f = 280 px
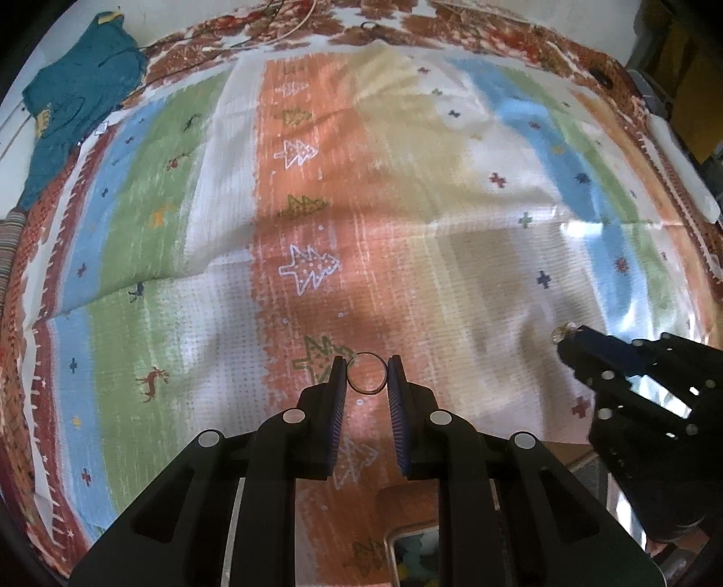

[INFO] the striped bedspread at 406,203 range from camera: 21.7 cm
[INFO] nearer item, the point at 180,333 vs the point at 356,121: the point at 180,333
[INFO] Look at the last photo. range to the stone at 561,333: 15.1 cm
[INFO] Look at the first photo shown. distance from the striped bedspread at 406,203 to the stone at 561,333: 15.4 cm
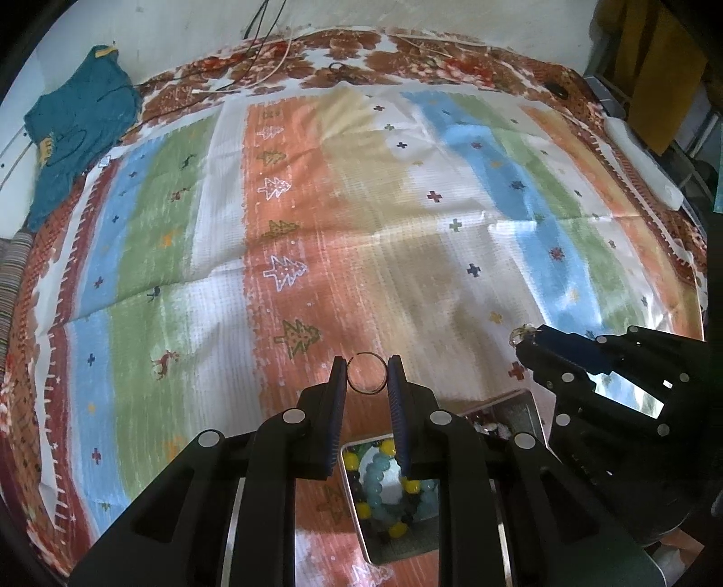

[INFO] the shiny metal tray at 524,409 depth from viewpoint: 16.6 cm
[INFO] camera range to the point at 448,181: 33.7 cm
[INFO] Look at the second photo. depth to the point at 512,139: 42.5 cm
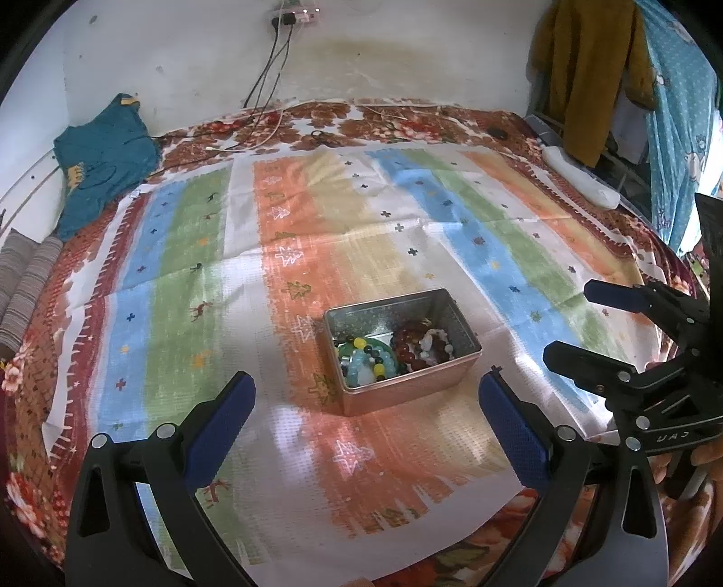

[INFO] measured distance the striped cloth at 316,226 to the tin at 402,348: 26.8 cm
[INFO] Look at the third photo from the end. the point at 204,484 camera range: 4.4 cm
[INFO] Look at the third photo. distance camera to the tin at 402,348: 32.1 cm
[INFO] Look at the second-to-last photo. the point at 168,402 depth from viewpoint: 19.7 cm
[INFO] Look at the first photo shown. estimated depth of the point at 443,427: 7.1 cm
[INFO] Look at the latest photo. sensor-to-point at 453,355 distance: 30.7 cm
